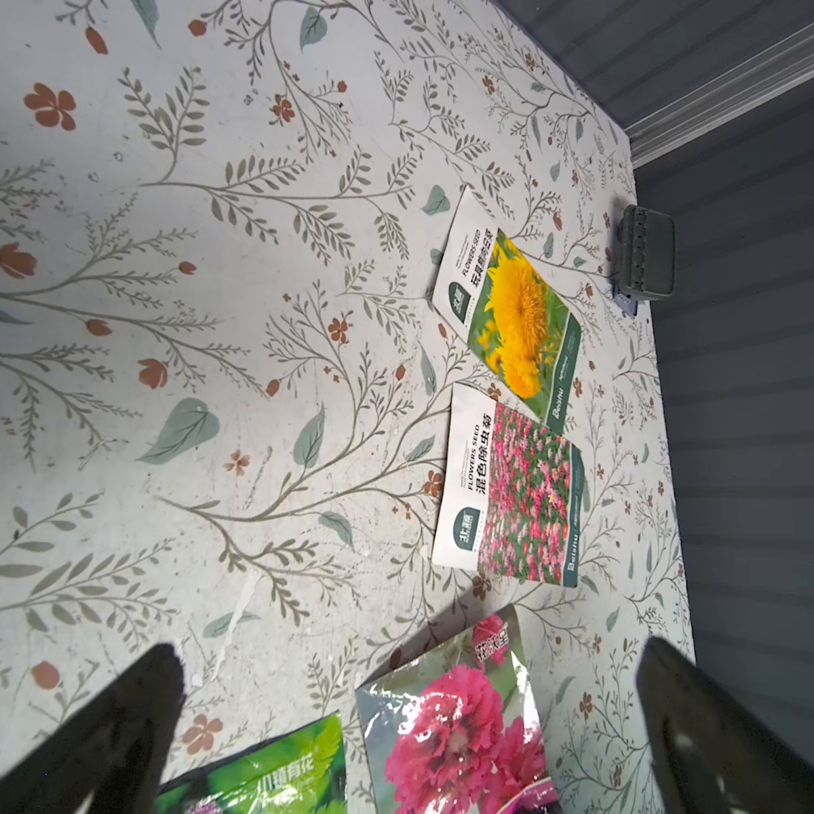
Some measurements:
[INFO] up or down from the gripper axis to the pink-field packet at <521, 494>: Down
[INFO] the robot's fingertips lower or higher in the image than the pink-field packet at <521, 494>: Lower
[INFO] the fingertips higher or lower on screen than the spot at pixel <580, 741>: Higher
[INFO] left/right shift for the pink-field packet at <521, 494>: Right by 9.0 centimetres
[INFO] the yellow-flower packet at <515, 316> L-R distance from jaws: Right by 9.2 centimetres
